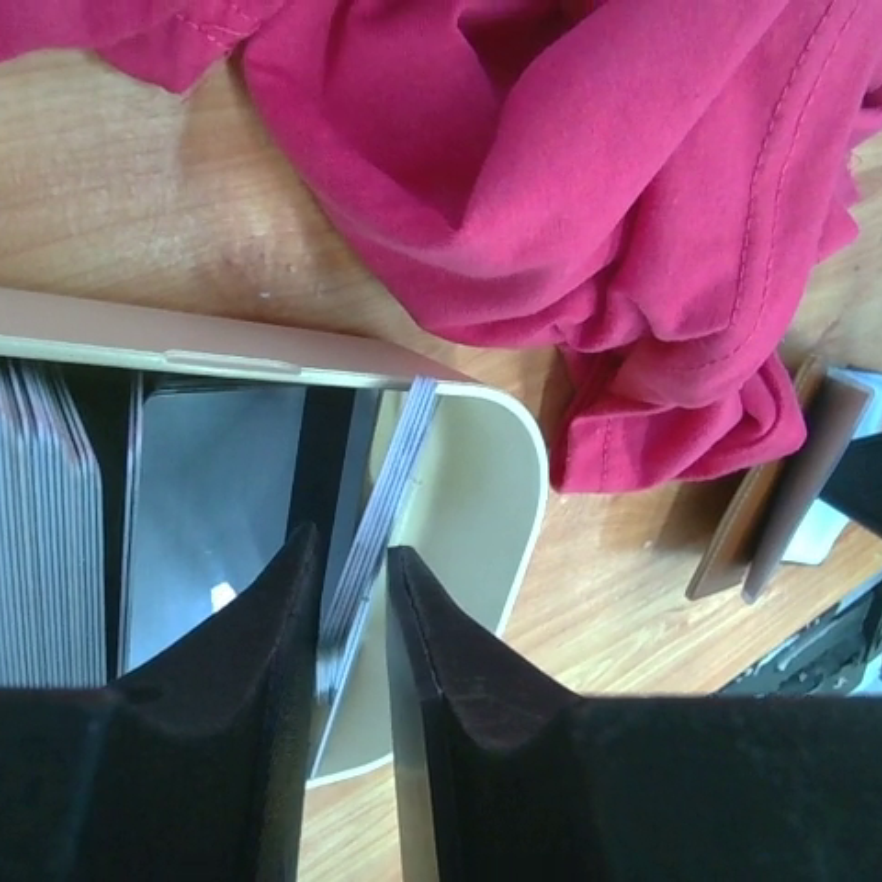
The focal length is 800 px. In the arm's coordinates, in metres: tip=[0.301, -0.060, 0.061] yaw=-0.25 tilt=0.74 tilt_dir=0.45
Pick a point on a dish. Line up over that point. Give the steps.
Dish: pixel (486, 462)
Spot straight below the gripper: (294, 500)
Offset right in the picture ≈ 0.055 m
Offset up in the picture ≈ -0.005 m, ignoring height (the point only appears above the landing spot because of the viewpoint)
Picture right, in the arm's axes = (cos(yaw), sin(yaw)) = (cos(-0.25), sin(-0.25)) = (0.969, -0.247)
Picture up, in the arm's axes = (-sin(yaw), cos(yaw)) = (0.247, 0.969)
Move = offset right · picture right + offset up · picture up = 0.055 · (0.969, -0.247) + (-0.005) · (0.247, 0.969) = (0.052, -0.018) m
New position = tip + move = (0.301, -0.060) + (0.052, -0.018) = (0.353, -0.078) m
Distance to move = √(0.052² + (-0.018)²) = 0.055 m
Lined up before the move (within 0.02 m)? 0.055 ≥ 0.02, so no
